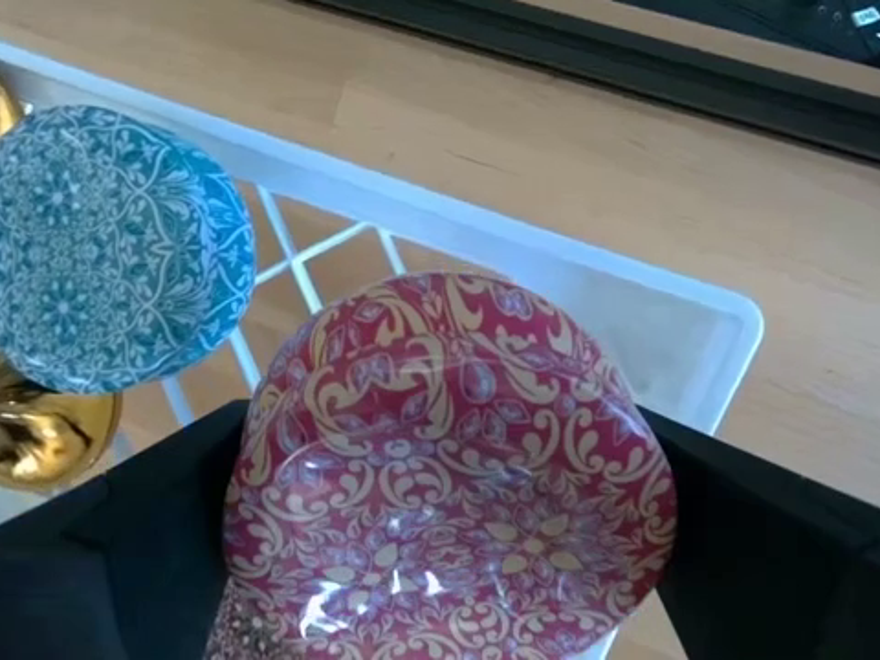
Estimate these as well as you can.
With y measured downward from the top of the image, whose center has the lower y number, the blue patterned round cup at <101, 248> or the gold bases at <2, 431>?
the blue patterned round cup
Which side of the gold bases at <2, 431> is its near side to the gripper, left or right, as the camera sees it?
right
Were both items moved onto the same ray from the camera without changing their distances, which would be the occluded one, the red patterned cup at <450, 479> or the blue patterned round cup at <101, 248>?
the blue patterned round cup
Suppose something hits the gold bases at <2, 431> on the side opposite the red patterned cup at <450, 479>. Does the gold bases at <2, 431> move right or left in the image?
right
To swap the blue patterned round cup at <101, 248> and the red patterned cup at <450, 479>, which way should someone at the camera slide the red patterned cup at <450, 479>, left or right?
left
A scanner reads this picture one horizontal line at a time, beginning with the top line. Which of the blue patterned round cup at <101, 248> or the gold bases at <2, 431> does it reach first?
the blue patterned round cup
